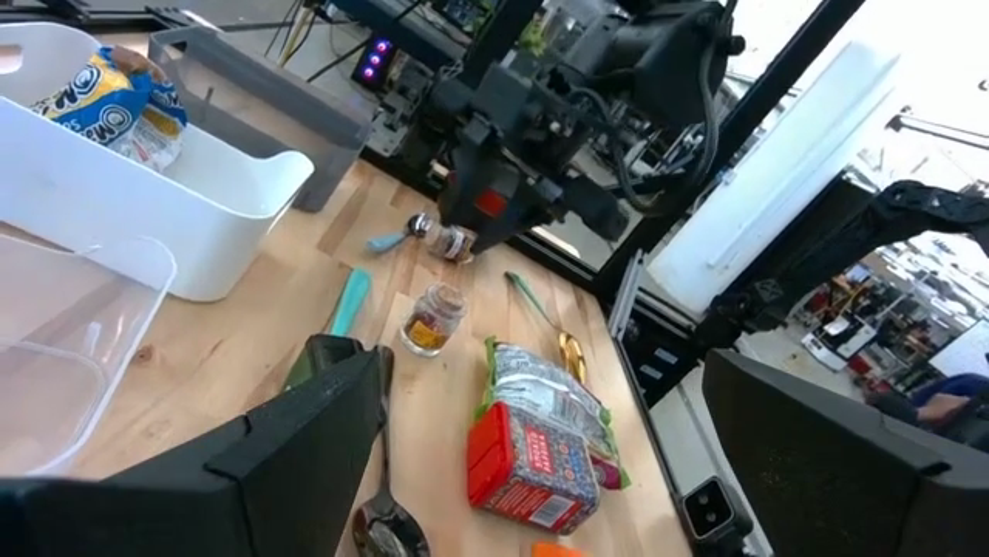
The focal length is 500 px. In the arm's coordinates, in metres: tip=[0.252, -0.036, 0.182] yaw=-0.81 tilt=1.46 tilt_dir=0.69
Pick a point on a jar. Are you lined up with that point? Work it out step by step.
Jar: at (435, 319)
Spot straight below the gripper: below the picture
Error right in the picture ~ 0.029 m
Error up in the picture ~ 0.272 m
Picture right, in the arm's axes = (cos(yaw), sin(yaw)) = (cos(-0.81), sin(-0.81)) = (0.689, -0.724)
Picture up, in the arm's axes = (-sin(yaw), cos(yaw)) = (0.724, 0.689)
Move = error right * picture right + error up * picture up = 0.029 * (0.689, -0.724) + 0.272 * (0.724, 0.689) = (0.217, 0.166) m
Goal = tip + move = (0.252, -0.036) + (0.217, 0.166) = (0.469, 0.130) m
Length of the move = sqrt(0.217**2 + 0.166**2) = 0.273 m
Lined up (within 0.02 m)? 0.273 >= 0.02, so no
